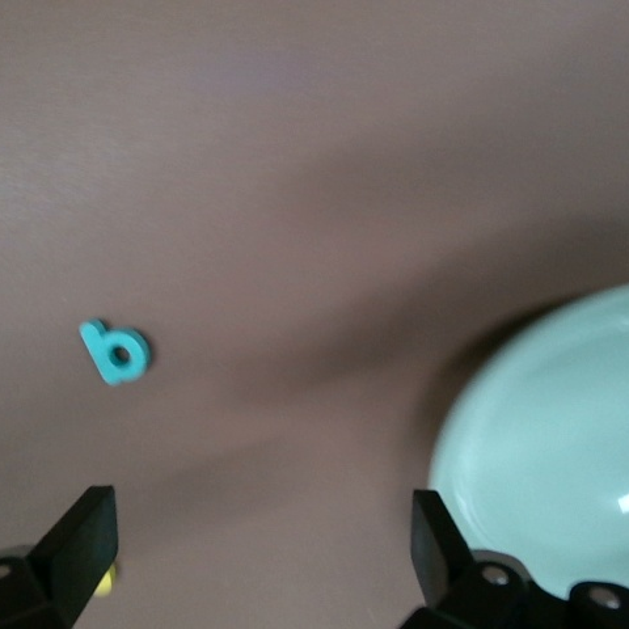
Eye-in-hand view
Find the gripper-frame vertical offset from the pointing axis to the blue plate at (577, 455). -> The up/down move of the end effector in its own frame that lines it up with the blue plate at (577, 455) is 2.4 centimeters down.
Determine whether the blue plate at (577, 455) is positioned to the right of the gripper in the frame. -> yes
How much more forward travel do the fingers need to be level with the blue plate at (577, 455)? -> The forward distance from the fingertips along the tool axis to the blue plate at (577, 455) is 9.6 centimeters.
